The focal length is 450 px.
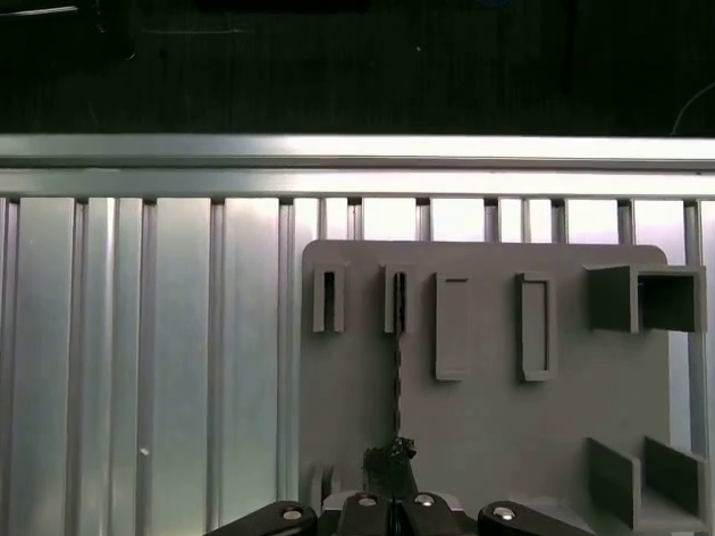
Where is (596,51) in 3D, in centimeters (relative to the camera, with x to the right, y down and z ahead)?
(59.7, -54.1, 112.6)

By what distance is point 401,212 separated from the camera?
260 mm

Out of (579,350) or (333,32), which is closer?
(579,350)

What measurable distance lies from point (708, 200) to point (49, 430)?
1.327ft

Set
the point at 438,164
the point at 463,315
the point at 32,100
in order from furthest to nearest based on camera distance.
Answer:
1. the point at 32,100
2. the point at 438,164
3. the point at 463,315

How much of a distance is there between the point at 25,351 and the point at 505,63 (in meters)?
1.167

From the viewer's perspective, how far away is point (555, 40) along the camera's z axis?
3.690 ft

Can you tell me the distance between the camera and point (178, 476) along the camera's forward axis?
249mm

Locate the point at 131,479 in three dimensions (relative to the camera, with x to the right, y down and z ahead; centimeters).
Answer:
(-12.8, 12.0, 24.8)

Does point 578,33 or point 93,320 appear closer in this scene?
point 93,320

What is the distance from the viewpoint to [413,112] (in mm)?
1096

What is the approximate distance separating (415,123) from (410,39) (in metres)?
0.216

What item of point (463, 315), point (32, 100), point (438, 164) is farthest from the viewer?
point (32, 100)

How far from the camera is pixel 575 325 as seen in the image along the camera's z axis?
0.825ft

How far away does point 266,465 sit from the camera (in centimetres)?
25.0

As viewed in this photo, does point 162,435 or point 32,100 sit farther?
point 32,100

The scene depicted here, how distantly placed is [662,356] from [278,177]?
9.47 inches

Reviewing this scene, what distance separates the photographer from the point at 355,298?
0.251 m

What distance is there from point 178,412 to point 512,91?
1.112 metres

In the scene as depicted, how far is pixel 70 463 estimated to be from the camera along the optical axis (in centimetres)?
24.9

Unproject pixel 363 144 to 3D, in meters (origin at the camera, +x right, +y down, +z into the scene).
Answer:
(0.004, -0.071, 0.262)

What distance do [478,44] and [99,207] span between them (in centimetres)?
110.0

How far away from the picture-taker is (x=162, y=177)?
10.21 inches
